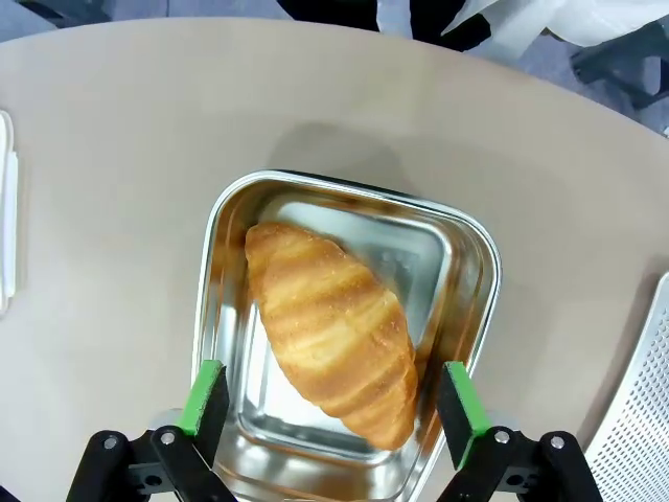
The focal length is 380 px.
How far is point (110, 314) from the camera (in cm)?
23.4
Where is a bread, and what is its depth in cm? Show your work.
Position in the image: (335, 335)
Edge pixels: (274, 356), (403, 308)
Size in the image = √((403 - 274)² + (356 - 308)²) = 138 px
Physical size ≈ 6.7 cm
Distance from the camera = focal length · physical size / size in the image = 380 · 6.7 / 138 = 18.4 cm
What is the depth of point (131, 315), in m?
0.231
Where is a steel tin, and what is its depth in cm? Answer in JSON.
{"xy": [476, 272], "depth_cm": 16.8}
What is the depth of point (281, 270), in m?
0.177
